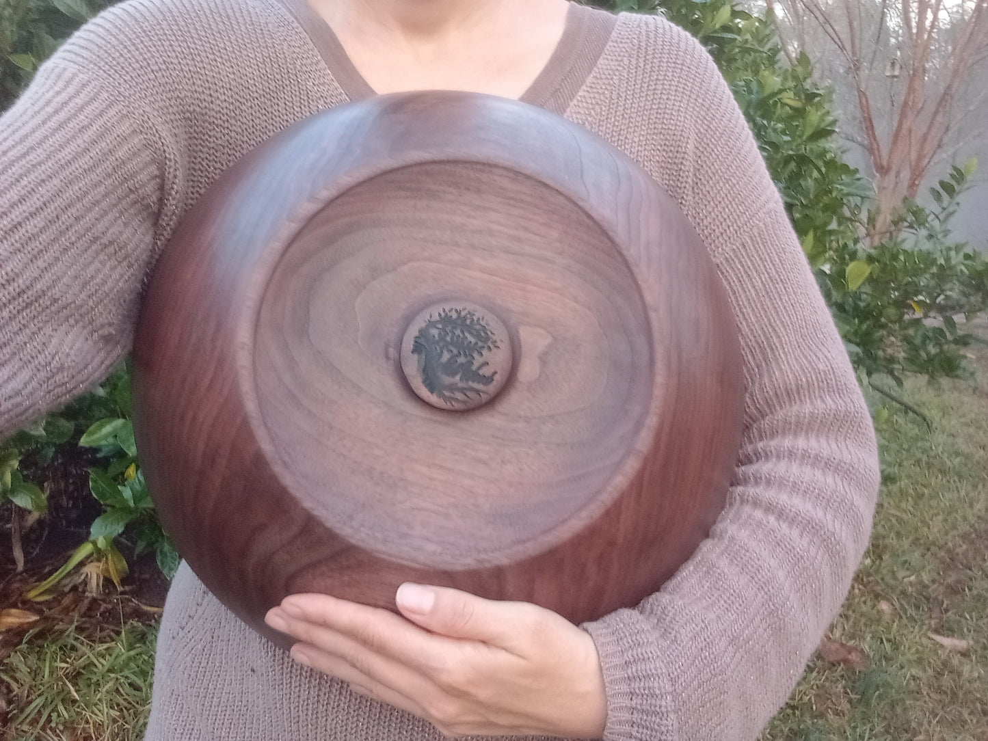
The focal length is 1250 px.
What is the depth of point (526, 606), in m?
0.728
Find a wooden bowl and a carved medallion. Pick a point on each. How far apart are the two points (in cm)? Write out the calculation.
Wooden bowl: pixel (435, 364), depth ≈ 70.4 cm
Carved medallion: pixel (455, 356), depth ≈ 69.8 cm
Offset in the image plane ≈ 1.3 cm
Depth offset = 70.4 - 69.8 = 0.6 cm
Total distance = √(offset in the image plane² + depth offset²) = √(1.3² + 0.6²) = 1.4 cm
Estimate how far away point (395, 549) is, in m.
0.694
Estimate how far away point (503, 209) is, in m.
0.720
